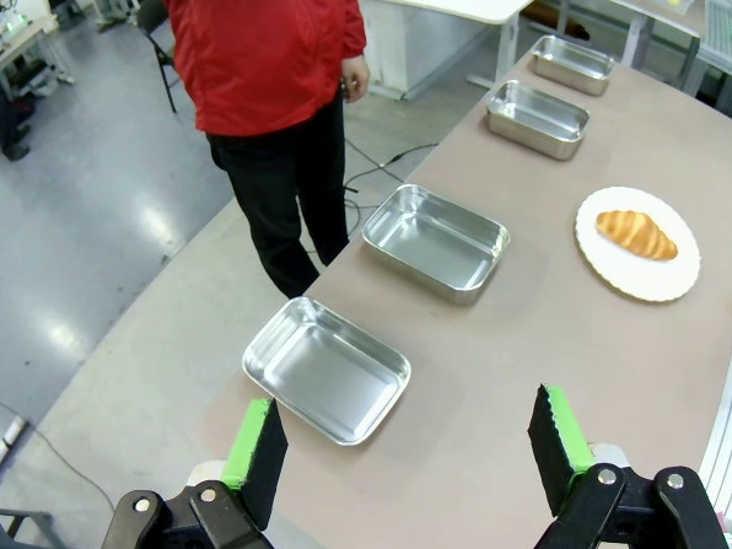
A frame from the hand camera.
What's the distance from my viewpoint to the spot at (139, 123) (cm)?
255.5 centimeters

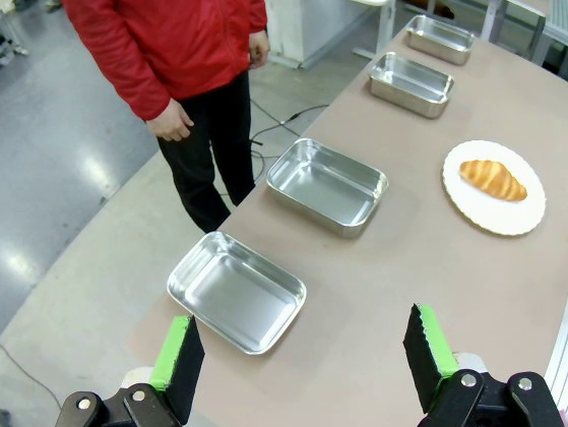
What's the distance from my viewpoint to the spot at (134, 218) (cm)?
177.1 centimeters

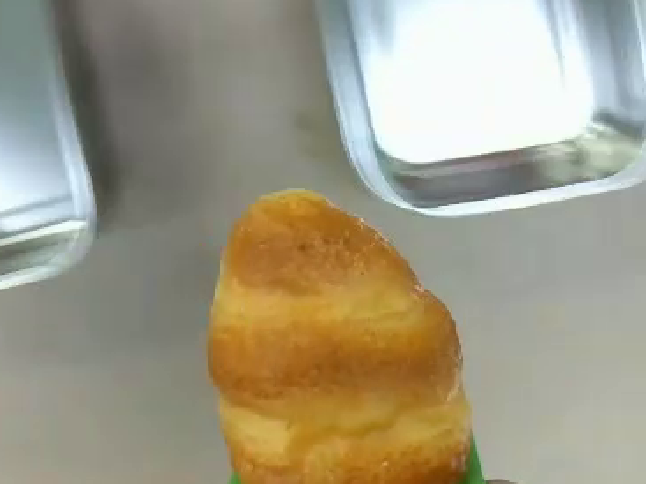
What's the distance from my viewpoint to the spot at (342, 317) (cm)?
10.6 centimeters

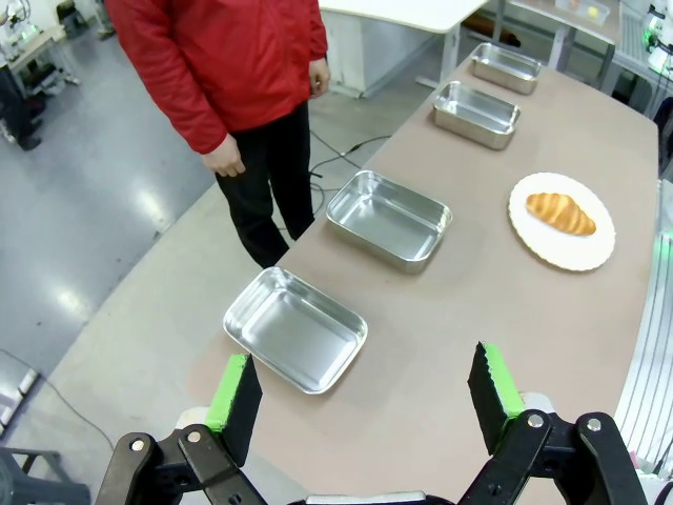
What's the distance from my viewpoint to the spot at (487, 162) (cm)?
71.7 centimeters

